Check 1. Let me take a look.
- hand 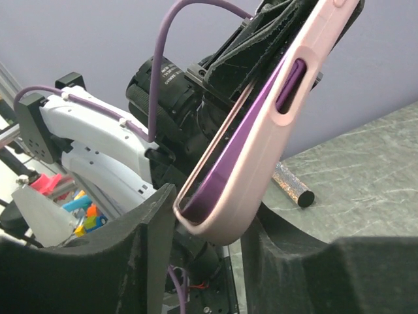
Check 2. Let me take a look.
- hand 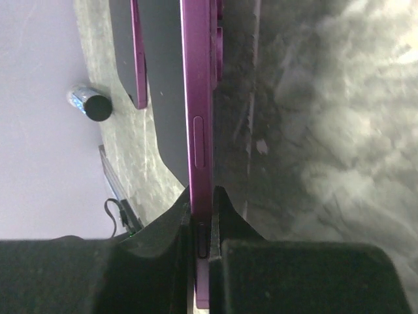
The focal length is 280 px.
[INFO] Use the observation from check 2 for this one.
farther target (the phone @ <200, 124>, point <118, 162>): Point <118, 162>.
